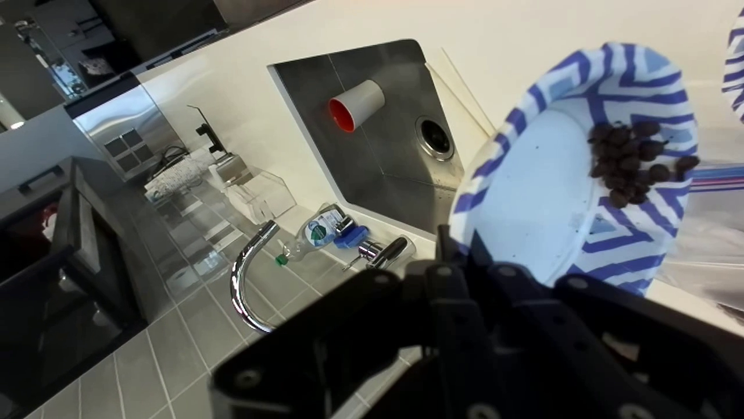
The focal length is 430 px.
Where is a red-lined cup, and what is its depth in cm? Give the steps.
Location: (360, 100)
Edge pixels: (333, 119), (382, 93)
Apparent size = sqrt((382 - 333)^2 + (119 - 93)^2) = 55 px
Actual size: about 13.1 cm
Distance = focal length * actual size / apparent size = 430 * 13.1 / 55 = 102.4 cm
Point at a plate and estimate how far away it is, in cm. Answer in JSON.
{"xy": [530, 202], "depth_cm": 18.6}
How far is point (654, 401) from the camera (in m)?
0.072
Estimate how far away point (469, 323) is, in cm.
9.6
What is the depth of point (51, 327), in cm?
125.3
